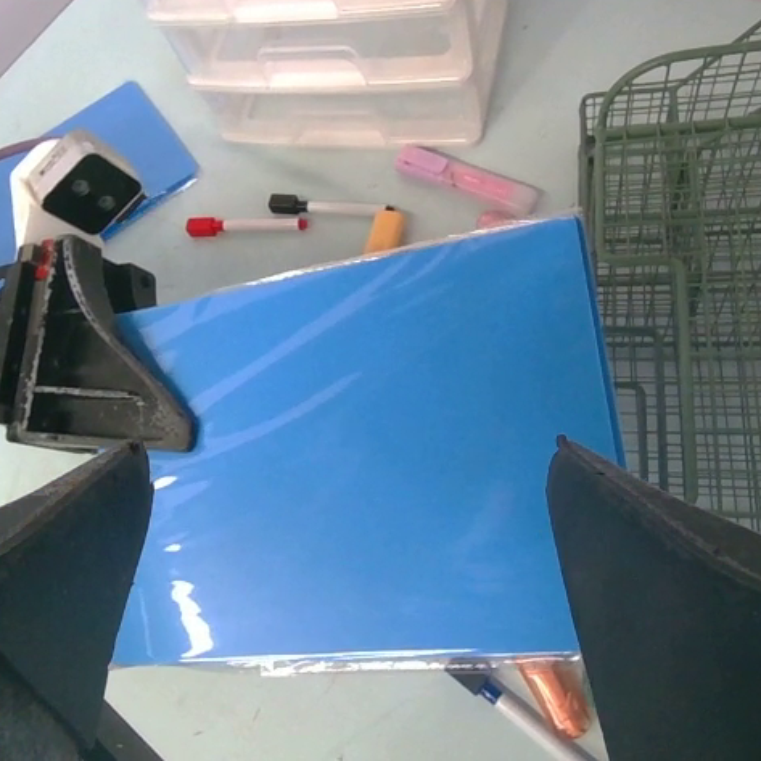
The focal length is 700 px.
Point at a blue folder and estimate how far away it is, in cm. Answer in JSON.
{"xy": [385, 378], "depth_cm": 27.3}
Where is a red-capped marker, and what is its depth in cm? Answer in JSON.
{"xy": [205, 226], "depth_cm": 58.0}
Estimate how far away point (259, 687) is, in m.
0.432
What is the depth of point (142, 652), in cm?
28.6
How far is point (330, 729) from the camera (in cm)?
41.2
